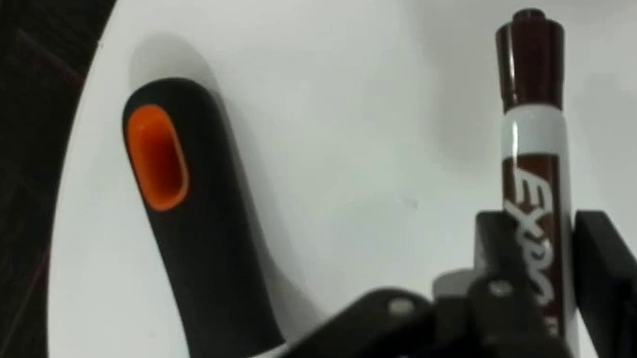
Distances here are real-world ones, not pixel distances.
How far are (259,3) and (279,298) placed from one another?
0.109 metres

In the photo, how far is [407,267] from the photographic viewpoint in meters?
0.245

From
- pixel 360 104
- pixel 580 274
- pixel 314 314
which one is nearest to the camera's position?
pixel 580 274

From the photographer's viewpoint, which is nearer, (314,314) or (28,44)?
(314,314)

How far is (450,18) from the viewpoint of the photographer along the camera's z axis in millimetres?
222

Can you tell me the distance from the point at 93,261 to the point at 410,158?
144 millimetres

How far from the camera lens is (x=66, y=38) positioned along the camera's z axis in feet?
4.237

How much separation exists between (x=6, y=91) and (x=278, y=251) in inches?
49.20

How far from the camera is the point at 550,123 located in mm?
170

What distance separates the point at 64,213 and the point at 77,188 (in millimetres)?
13

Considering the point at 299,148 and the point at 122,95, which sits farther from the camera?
the point at 122,95

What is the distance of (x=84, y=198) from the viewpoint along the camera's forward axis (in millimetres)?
298

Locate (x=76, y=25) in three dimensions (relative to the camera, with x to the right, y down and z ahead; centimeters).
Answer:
(-41.1, -26.6, 127.5)

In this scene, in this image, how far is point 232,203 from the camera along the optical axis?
0.253 meters

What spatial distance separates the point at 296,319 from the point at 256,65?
3.77 inches

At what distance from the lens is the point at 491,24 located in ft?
0.712

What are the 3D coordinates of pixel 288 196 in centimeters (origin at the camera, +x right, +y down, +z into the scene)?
(-1.0, 0.6, 26.0)

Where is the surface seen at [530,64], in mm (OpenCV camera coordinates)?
(54, -30, 174)

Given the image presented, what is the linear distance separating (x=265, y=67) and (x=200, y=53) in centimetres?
2.7

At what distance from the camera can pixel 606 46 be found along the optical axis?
203 mm

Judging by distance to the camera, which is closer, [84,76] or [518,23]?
[518,23]

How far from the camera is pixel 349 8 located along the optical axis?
0.236m

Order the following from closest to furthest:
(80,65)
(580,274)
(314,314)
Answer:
(580,274) → (314,314) → (80,65)
